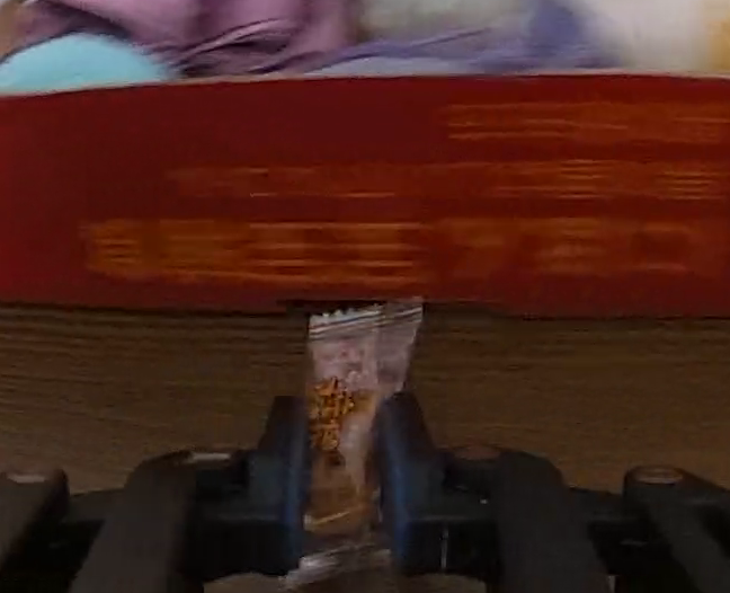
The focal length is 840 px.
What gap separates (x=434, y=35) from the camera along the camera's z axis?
25.7 centimetres

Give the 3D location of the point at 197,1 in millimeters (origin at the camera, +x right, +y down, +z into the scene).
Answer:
(-61, -106, 286)

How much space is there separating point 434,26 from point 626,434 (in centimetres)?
14.4

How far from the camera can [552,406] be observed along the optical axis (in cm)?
18.8

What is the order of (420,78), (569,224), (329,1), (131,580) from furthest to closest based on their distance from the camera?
(329,1) → (569,224) → (420,78) → (131,580)

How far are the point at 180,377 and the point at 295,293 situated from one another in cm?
3.6

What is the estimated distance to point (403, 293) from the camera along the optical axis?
0.678 feet

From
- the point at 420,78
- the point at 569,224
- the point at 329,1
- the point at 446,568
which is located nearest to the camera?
the point at 446,568

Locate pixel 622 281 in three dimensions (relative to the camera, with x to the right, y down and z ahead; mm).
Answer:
(62, -3, 196)

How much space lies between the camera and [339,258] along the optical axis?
0.201 m

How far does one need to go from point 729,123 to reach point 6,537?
0.154m

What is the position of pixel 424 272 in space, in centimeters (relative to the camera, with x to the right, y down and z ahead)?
(1.4, -0.6, 20.1)

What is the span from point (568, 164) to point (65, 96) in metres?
0.111

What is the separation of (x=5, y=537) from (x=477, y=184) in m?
0.128

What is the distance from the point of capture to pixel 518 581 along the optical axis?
0.076 metres

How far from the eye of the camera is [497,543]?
88mm

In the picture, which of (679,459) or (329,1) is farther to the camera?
(329,1)

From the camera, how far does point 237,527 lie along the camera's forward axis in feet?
0.323

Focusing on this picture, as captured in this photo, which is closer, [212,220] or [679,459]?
[679,459]

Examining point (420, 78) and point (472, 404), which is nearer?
point (420, 78)

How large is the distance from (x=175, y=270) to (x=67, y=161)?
0.131 feet

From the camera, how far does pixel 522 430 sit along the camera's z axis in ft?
0.606

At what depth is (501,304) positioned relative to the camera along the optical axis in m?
0.207
